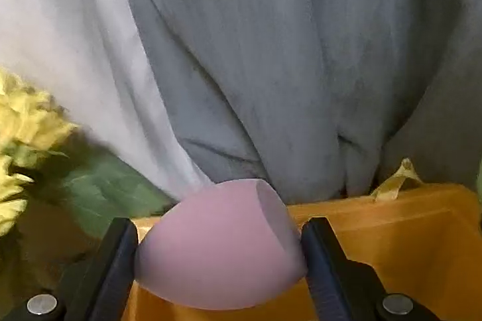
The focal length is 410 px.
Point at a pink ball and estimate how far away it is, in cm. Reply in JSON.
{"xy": [225, 248], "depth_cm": 10.1}
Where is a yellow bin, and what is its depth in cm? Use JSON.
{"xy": [420, 239], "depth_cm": 31.0}
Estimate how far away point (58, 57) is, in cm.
28.4
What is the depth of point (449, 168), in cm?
32.0
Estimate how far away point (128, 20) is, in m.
0.35
